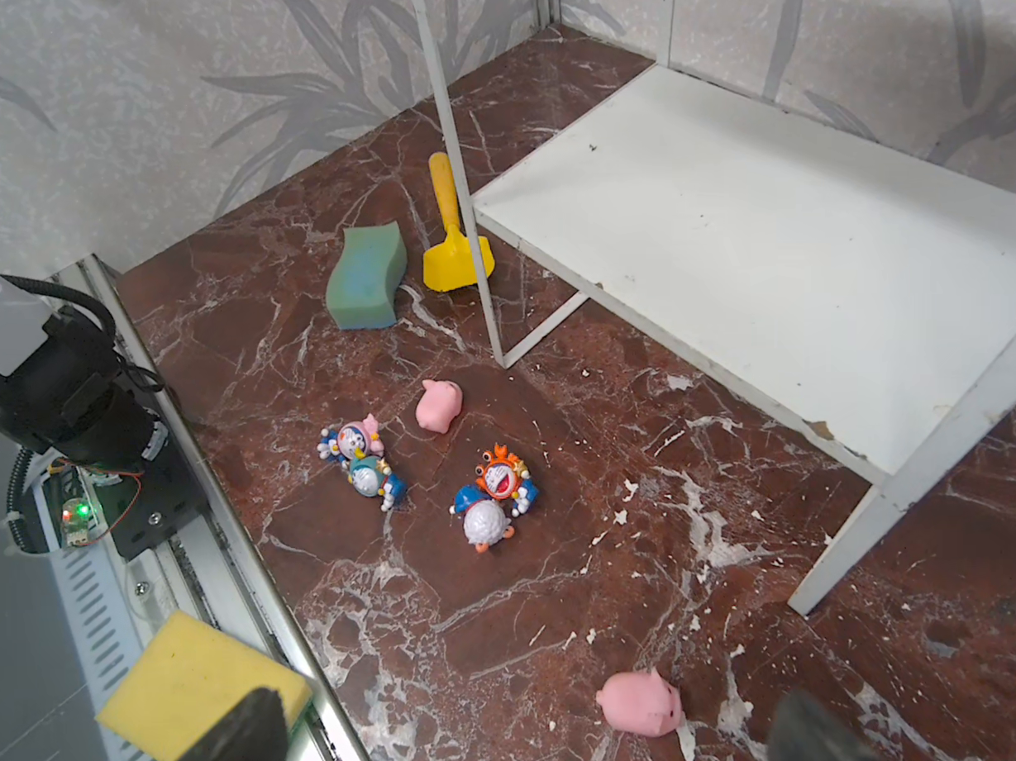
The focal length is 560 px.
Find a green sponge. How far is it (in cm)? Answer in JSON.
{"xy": [371, 265], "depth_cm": 54.9}
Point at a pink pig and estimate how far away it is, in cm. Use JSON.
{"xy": [641, 703], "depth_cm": 32.0}
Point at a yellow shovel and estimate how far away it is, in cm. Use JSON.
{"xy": [449, 259], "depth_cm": 57.7}
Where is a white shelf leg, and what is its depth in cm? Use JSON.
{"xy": [443, 100], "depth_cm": 31.0}
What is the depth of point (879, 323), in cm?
27.3
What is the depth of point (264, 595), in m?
0.413
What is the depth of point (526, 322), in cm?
52.7
